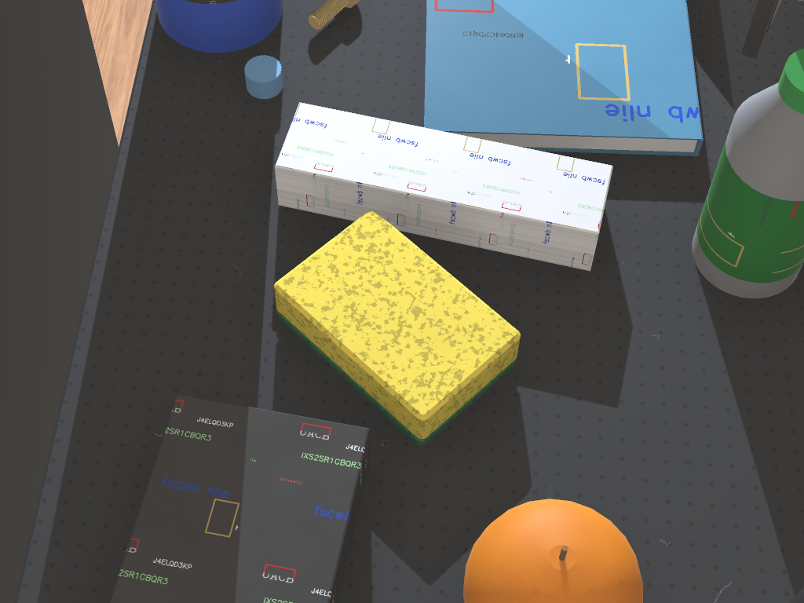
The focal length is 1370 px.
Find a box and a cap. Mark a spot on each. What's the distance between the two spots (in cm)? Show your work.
Box: at (444, 185), depth ~ 71.4 cm
Cap: at (264, 77), depth ~ 78.1 cm
Difference across the image ~ 12.1 cm
Depth difference = 78.1 - 71.4 = 6.7 cm
Straight-line distance = sqrt(difference across the image**2 + depth difference**2) = sqrt(12.1**2 + 6.7**2) = 13.8 cm
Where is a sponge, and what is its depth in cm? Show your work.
Pixel: (396, 326)
Opposite edges: (317, 250), (478, 397)
Size in pixels = sqrt((478 - 317)**2 + (397 - 250)**2) = 218 px
True size ~ 11.1 cm
Depth = focal length * true size / size in pixels = 1370 * 11.1 / 218 = 69.8 cm
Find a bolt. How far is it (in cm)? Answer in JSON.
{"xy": [329, 12], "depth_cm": 81.4}
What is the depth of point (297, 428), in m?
0.632
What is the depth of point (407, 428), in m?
0.666
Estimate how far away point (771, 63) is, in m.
0.812
